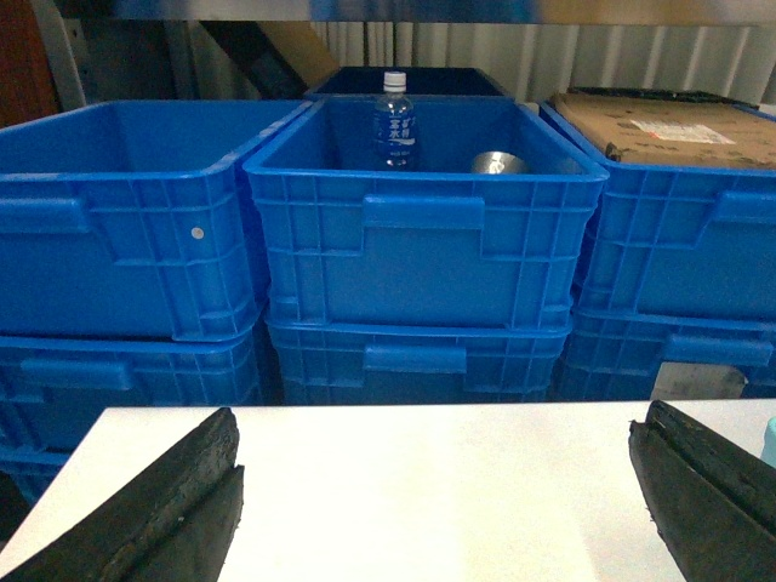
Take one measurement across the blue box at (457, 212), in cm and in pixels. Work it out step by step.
True span ≈ 29.2 cm
Edges: (258, 207), (589, 216)
Span in pixels = √((589 - 258)² + (216 - 207)²) = 331 px
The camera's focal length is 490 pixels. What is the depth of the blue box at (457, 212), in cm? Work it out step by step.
Depth = focal length × true span / span in pixels = 490 × 29.2 / 331 = 43.2 cm
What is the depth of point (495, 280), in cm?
46.5
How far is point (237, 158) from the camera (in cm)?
42.7
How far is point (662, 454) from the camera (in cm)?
9.4
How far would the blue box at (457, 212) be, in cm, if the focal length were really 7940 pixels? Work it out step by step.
Depth = focal length × true span / span in pixels = 7940 × 29.2 / 331 = 700.4 cm
